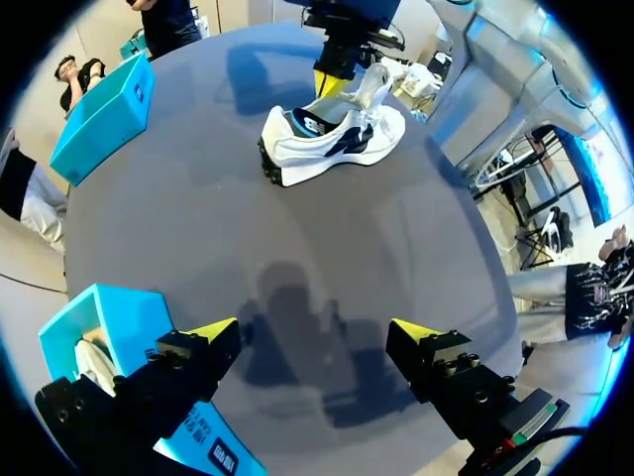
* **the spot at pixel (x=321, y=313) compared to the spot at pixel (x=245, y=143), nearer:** The spot at pixel (x=321, y=313).
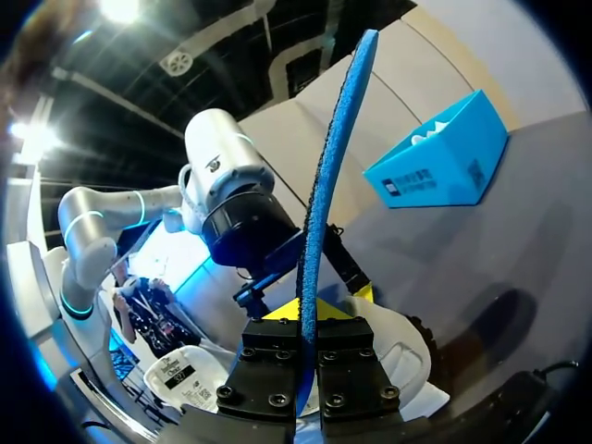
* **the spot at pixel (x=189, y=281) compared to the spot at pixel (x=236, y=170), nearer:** The spot at pixel (x=236, y=170).
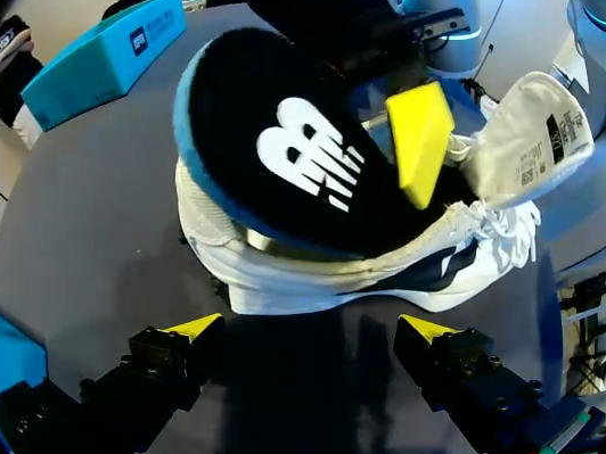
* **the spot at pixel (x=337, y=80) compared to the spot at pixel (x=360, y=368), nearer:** The spot at pixel (x=337, y=80).
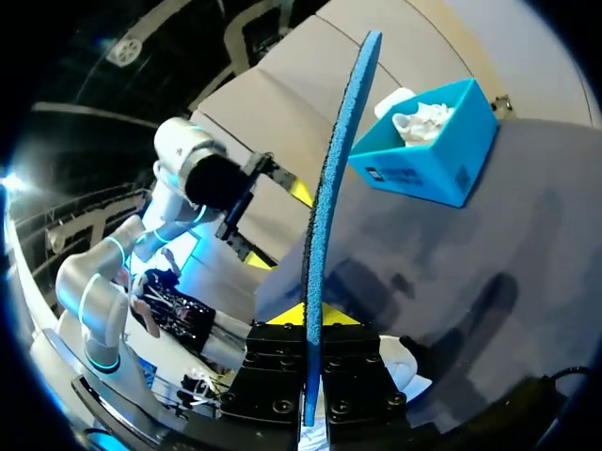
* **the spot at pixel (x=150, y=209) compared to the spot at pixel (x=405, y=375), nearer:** The spot at pixel (x=405, y=375).
